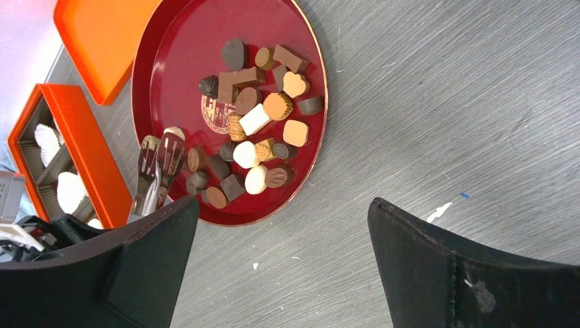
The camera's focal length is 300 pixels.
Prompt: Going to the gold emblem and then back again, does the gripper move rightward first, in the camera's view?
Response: No.

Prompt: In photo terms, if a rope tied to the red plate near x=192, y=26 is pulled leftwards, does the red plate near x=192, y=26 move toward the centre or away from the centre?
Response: Away from the centre.

